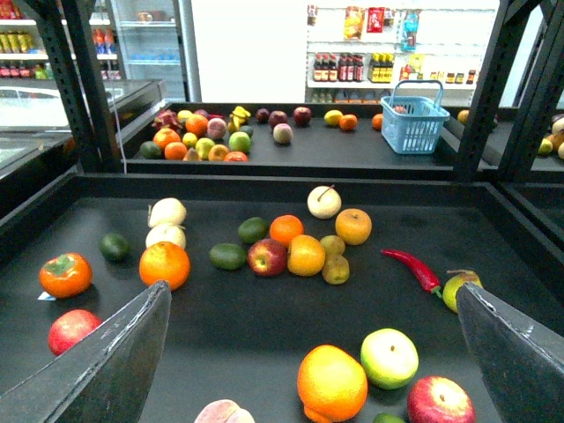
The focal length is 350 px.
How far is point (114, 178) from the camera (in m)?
0.990
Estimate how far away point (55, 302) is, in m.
0.675
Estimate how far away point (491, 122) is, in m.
0.892
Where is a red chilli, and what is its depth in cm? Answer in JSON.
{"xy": [421, 270], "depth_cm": 71.5}
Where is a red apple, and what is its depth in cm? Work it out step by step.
Pixel: (267, 257)
Edge pixels: (248, 257), (286, 257)
Apparent size = 286 - 248 = 38 px
Actual size ~ 8.0 cm
Distance = focal length * actual size / apparent size = 350 * 8.0 / 38 = 73.7 cm
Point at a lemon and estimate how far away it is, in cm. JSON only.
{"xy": [333, 116], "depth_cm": 158.3}
